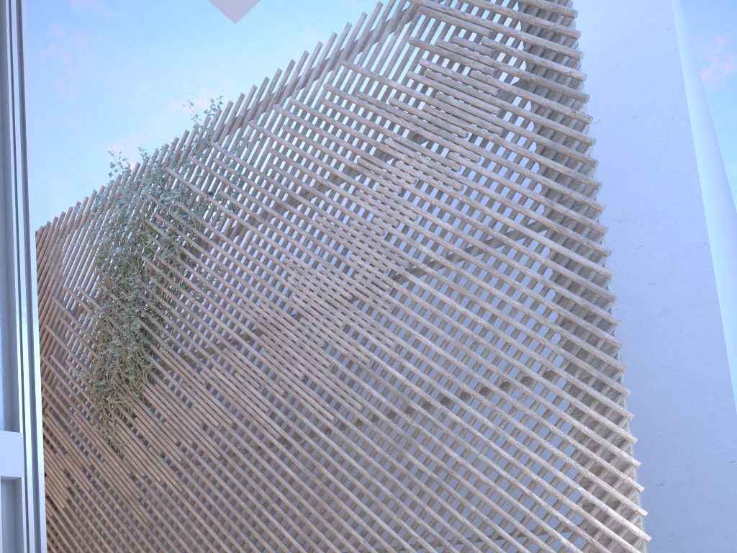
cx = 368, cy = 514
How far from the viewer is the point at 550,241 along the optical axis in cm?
290

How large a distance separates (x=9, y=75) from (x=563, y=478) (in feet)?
9.30

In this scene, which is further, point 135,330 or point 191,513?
point 191,513

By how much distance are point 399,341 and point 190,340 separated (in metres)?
1.70

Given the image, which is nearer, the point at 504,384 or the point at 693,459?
the point at 504,384

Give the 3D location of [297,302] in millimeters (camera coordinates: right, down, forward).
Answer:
(-444, -1330, 3707)

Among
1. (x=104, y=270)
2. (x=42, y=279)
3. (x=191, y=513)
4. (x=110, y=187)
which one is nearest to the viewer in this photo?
(x=110, y=187)

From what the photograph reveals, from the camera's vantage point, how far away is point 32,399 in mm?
2232

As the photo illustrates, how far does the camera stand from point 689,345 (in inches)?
136

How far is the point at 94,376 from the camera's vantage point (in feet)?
15.2

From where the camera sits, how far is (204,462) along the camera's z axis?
408 centimetres

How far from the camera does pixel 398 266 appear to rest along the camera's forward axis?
335 cm

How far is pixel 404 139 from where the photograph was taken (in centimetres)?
335

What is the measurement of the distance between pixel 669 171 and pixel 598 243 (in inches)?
48.5

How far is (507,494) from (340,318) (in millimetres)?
1484

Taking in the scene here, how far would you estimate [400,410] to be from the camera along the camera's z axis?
3.30 m

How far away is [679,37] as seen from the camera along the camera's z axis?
3639 millimetres

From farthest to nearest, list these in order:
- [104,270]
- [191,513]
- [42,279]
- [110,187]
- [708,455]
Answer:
[191,513], [42,279], [104,270], [110,187], [708,455]

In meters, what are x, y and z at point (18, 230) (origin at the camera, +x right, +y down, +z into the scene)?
(-1.33, -1.08, 2.25)

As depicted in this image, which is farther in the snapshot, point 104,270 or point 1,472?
point 104,270

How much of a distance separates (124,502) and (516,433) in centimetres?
302

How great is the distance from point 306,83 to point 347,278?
5.09 ft

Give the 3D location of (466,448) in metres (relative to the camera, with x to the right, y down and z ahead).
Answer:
(0.51, -0.35, 3.09)
